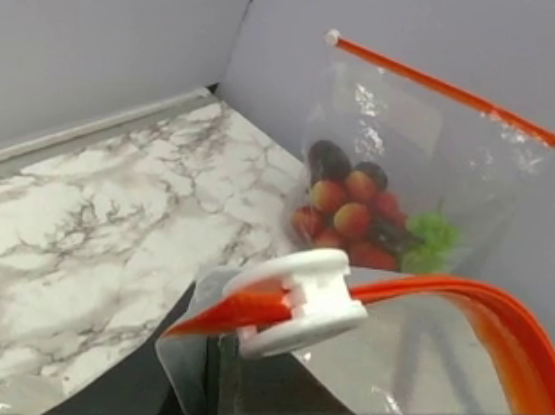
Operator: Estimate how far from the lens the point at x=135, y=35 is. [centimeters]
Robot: 80.3 cm
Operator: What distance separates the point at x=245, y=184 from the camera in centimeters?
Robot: 85.3 cm
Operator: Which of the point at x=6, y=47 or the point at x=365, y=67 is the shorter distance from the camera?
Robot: the point at x=6, y=47
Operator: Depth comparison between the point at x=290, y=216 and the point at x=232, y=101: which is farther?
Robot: the point at x=232, y=101
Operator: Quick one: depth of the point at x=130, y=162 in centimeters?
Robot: 79.7 cm
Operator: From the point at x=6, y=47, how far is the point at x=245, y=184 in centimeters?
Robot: 31.8 cm
